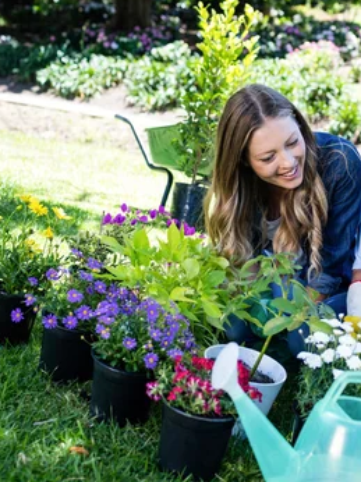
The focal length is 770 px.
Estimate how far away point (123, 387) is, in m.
2.230
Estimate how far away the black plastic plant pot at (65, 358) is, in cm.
244.9
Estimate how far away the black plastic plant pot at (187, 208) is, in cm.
434.4
